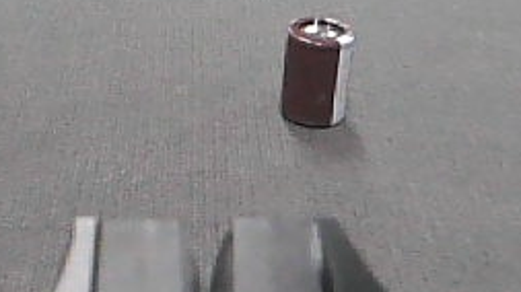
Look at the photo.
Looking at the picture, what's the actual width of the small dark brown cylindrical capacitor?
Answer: Maybe 2.9 cm.
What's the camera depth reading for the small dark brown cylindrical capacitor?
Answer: Roughly 44.6 cm from the viewpoint.
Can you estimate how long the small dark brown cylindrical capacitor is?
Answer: Maybe 5.0 cm.
